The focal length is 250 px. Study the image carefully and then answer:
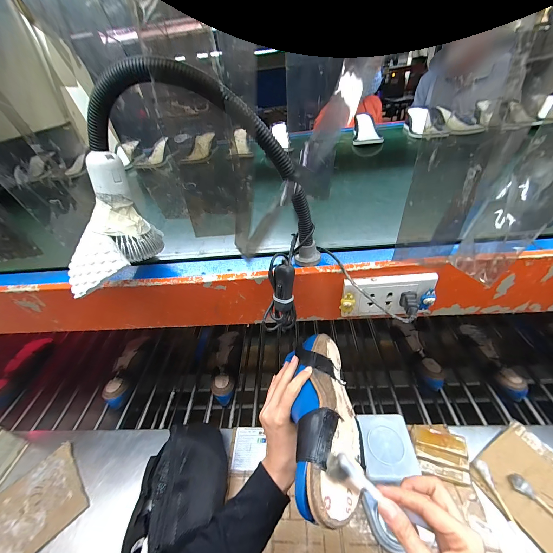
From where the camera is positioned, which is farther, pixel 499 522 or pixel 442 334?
pixel 442 334

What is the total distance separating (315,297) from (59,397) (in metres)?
0.92

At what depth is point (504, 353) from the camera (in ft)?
3.30

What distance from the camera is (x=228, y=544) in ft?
0.98

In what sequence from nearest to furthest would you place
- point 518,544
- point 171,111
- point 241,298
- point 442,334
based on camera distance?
point 171,111 < point 241,298 < point 518,544 < point 442,334

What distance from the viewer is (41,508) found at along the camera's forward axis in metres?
0.55

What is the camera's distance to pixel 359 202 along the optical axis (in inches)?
19.25

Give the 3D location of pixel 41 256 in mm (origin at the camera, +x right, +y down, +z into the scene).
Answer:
(-326, -27, 351)

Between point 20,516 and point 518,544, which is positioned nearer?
point 518,544

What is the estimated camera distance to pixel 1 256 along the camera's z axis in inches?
13.68

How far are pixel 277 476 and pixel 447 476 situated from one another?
0.41 metres

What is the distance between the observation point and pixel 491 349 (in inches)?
28.46

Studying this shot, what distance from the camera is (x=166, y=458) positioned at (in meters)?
0.53

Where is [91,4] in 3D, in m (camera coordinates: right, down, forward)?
(-0.152, -0.224, 0.209)

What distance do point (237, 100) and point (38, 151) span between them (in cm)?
21.6

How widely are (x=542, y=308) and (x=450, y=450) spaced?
1.137 feet

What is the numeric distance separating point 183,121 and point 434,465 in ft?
2.41

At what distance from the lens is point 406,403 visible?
968 millimetres

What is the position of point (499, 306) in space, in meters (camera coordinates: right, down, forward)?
(0.325, 0.044, 0.370)

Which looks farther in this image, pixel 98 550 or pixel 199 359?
pixel 199 359

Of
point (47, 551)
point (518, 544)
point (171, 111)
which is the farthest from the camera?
point (47, 551)

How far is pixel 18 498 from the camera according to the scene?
0.56 metres

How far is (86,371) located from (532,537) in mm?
1205
